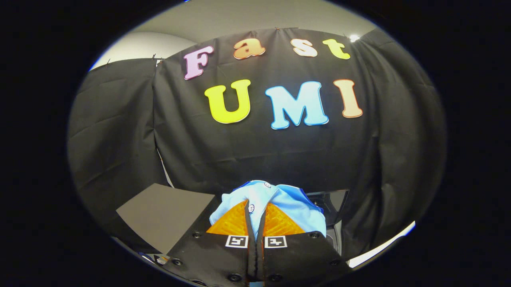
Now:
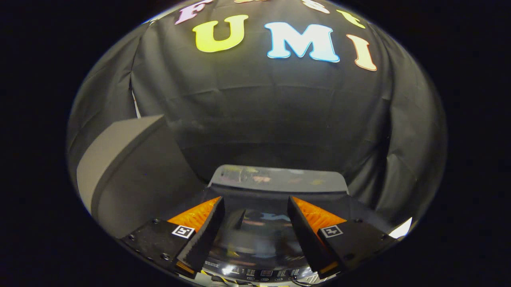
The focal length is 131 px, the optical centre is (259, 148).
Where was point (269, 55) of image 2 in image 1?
[272, 126]
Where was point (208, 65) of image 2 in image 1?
[224, 137]
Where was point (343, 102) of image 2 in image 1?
[336, 156]
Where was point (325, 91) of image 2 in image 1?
[320, 151]
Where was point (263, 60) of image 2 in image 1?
[268, 132]
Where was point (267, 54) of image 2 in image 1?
[271, 125]
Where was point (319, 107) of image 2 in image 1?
[317, 165]
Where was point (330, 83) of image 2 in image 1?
[323, 144]
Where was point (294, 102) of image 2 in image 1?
[296, 165]
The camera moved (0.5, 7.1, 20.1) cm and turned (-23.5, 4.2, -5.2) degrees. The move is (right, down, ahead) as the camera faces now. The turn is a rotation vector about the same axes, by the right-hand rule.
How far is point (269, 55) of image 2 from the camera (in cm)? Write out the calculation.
Same point in image 1: (272, 126)
Lens distortion: too large to triangulate
Depth: about 47.2 cm
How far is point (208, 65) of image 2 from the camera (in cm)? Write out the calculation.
Same point in image 1: (224, 137)
Lens distortion: too large to triangulate
Depth: about 51.9 cm
